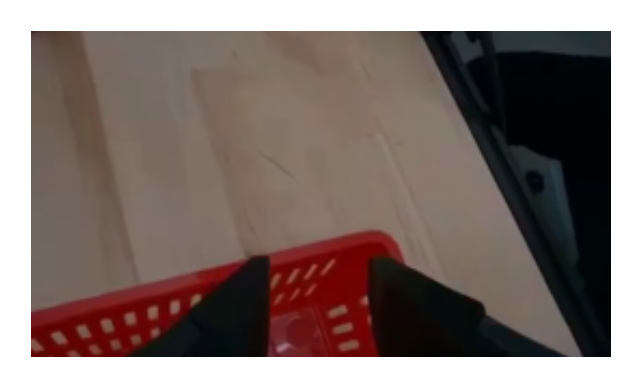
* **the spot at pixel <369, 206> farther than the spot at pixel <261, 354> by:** 14.8 centimeters
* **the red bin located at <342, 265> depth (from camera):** 17.4 centimeters
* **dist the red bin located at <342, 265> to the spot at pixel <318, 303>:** 3.4 centimeters
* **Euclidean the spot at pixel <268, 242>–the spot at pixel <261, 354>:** 12.4 centimeters
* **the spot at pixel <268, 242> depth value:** 21.1 centimeters
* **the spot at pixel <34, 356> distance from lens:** 13.7 centimeters
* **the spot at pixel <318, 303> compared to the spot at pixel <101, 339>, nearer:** the spot at pixel <101, 339>
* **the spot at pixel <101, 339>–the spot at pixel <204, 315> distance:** 9.9 centimeters
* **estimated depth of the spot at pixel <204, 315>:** 7.1 centimeters
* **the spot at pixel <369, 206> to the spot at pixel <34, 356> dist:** 15.8 centimeters
